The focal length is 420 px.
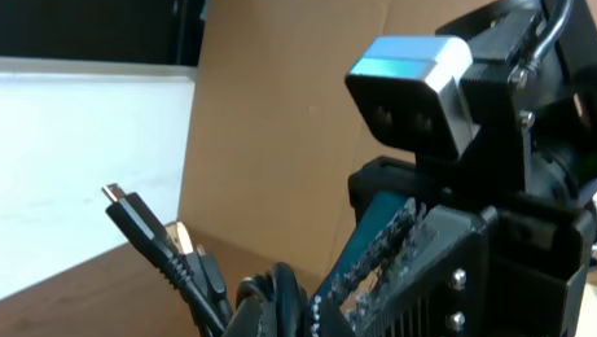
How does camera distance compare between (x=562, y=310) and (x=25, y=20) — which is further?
(x=25, y=20)

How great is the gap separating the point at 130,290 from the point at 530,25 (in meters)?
0.770

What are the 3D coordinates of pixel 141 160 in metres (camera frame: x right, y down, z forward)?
(-0.341, -0.018, 0.911)

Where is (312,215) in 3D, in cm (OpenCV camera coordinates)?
(3.2, 10.7, 95.2)

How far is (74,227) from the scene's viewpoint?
0.778 metres

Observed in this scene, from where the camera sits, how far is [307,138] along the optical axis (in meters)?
0.925

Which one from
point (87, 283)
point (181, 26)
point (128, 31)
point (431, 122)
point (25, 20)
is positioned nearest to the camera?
point (431, 122)

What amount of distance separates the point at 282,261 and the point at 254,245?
8.1cm

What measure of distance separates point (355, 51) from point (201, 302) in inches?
30.40

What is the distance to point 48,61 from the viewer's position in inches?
26.75

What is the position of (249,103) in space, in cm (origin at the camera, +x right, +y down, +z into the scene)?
(-11.3, -14.9, 96.2)

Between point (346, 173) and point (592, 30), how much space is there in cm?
70.9

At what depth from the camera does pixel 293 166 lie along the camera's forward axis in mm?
949

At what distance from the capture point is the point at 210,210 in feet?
3.446

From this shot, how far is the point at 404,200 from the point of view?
185mm

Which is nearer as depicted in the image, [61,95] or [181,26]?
[61,95]

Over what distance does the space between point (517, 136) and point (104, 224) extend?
2.786ft

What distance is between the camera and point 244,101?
96.5cm

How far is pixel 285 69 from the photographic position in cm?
91.6

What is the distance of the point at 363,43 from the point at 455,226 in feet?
2.439

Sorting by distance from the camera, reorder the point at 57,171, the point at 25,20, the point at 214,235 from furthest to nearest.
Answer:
the point at 214,235 > the point at 57,171 > the point at 25,20

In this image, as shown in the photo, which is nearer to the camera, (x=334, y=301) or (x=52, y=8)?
(x=334, y=301)

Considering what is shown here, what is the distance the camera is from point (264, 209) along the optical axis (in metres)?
0.994
